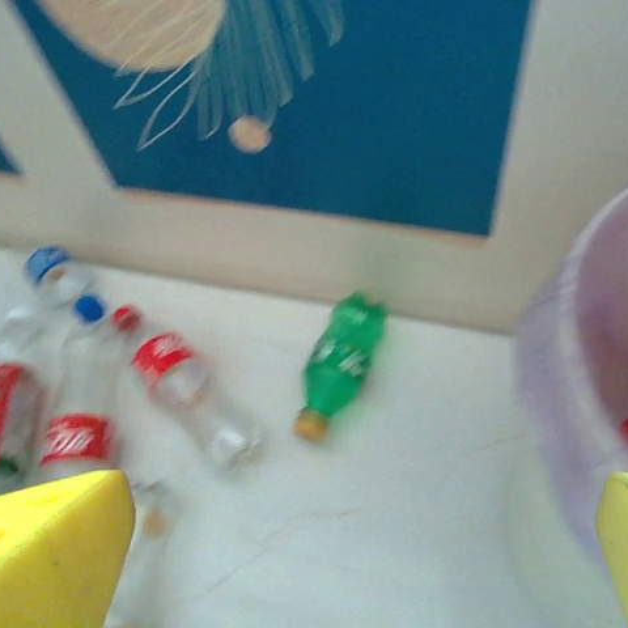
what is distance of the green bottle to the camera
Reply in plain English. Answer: The green bottle sits about 50.2 cm away.
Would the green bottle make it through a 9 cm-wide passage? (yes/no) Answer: Yes.
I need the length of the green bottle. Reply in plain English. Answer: Probably 16.0 cm.
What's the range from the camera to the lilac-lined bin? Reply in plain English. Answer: I'd say 21.3 cm.
